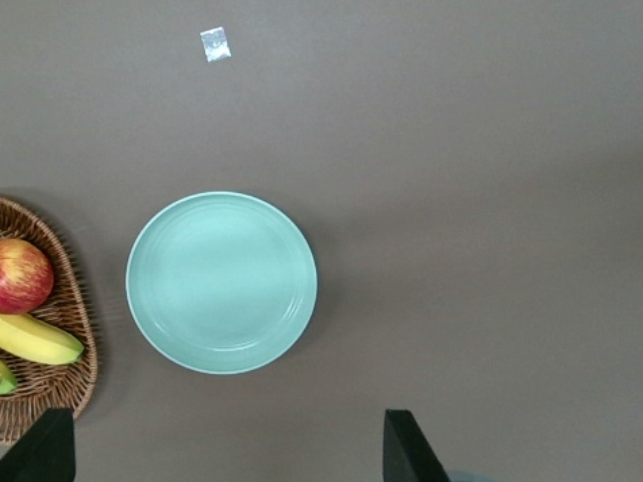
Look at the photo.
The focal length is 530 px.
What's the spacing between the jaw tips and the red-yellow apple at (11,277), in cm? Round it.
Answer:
39cm
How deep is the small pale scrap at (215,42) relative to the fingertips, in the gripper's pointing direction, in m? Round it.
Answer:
0.38m
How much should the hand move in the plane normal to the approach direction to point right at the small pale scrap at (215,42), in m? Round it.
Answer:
0.04m to the left / 0.21m up
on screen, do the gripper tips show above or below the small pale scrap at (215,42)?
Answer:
below
